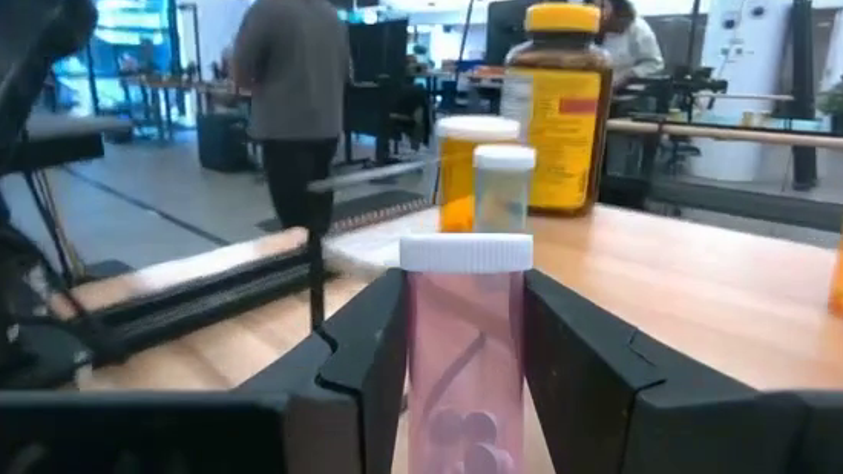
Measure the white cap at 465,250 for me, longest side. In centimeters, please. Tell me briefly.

At its longest, the white cap at 465,250 measures roughly 2.7 centimeters.

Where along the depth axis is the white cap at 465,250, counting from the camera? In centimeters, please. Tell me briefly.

The camera sees the white cap at 465,250 at a depth of 9.9 centimeters.

